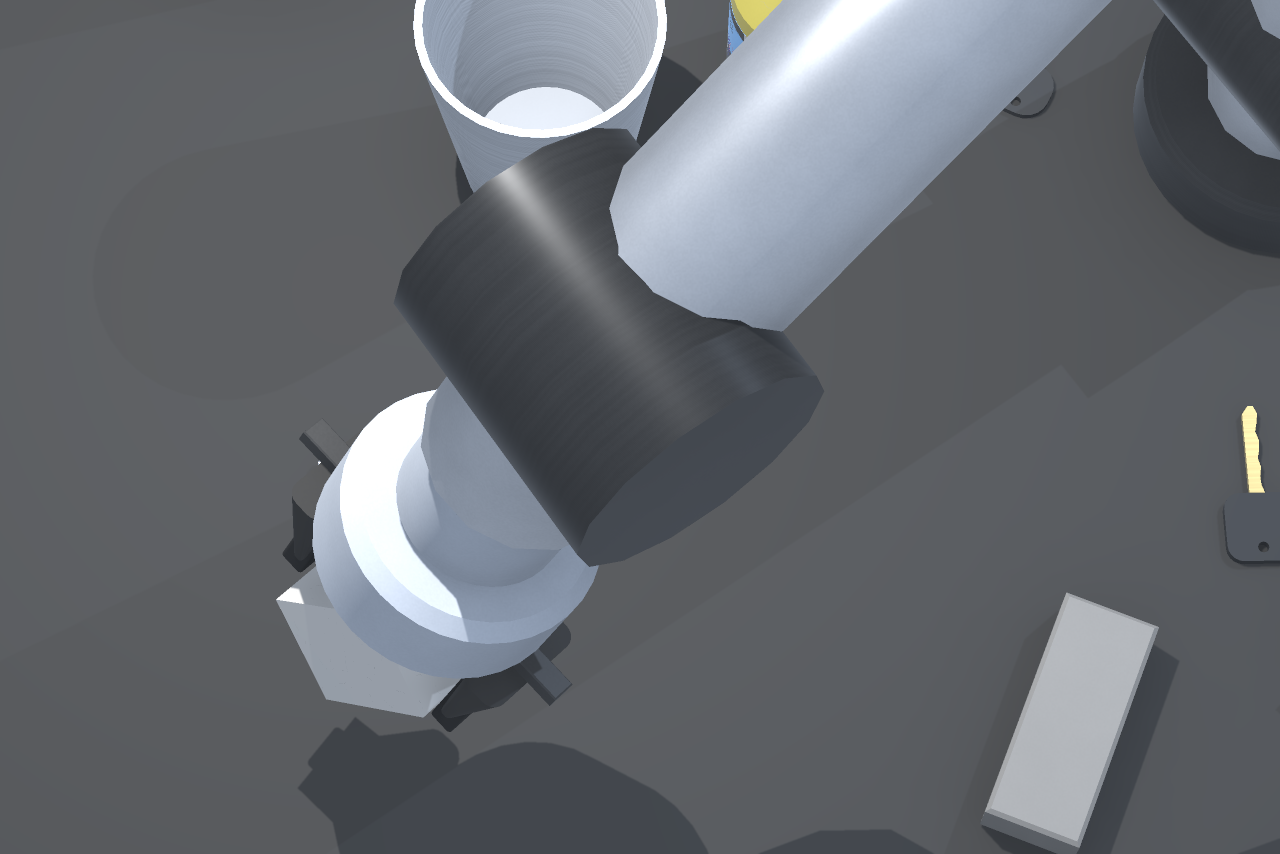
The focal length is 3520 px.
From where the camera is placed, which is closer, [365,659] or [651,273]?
[651,273]

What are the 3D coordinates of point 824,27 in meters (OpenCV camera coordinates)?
(0.048, -0.104, 0.918)

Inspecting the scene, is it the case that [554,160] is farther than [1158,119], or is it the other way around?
[1158,119]

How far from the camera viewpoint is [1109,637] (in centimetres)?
122.7

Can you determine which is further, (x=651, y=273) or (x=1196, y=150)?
(x=1196, y=150)

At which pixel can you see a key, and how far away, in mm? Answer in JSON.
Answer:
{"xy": [1252, 508], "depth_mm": 1262}

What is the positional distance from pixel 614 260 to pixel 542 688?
0.661 feet

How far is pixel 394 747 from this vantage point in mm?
1234

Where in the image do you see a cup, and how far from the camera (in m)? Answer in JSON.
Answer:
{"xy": [536, 72], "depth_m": 1.308}

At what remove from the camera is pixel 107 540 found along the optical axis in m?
1.26

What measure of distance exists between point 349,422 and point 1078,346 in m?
0.27

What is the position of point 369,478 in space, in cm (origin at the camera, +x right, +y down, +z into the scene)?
(-8.1, 1.5, 105.5)

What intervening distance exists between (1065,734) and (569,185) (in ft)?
1.19

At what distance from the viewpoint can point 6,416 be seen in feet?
4.18

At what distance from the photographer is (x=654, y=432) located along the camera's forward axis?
0.92m

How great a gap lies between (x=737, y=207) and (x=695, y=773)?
35.4cm

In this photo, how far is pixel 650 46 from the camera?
4.025 ft

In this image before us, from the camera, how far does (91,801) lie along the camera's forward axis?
1226 millimetres

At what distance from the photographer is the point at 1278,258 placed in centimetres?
130.0
